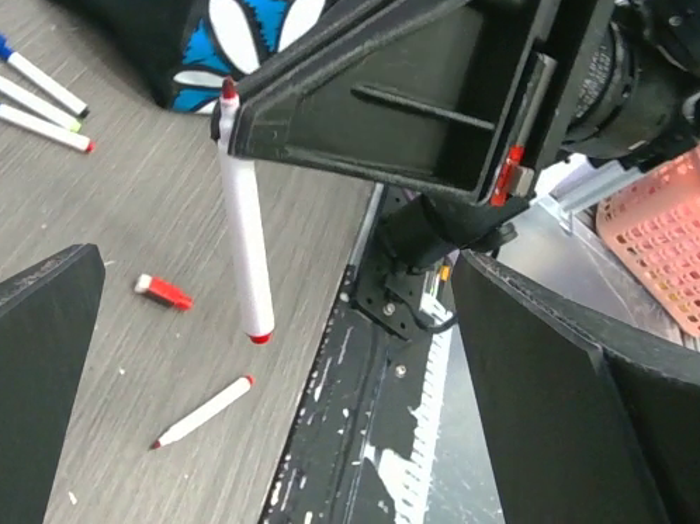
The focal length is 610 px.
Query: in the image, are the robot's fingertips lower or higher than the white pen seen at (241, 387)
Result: Higher.
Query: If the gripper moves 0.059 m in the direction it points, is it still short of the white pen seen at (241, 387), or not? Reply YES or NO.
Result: YES.
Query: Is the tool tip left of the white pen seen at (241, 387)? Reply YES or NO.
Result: NO.
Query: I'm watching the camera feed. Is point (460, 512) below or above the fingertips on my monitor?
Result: Below.
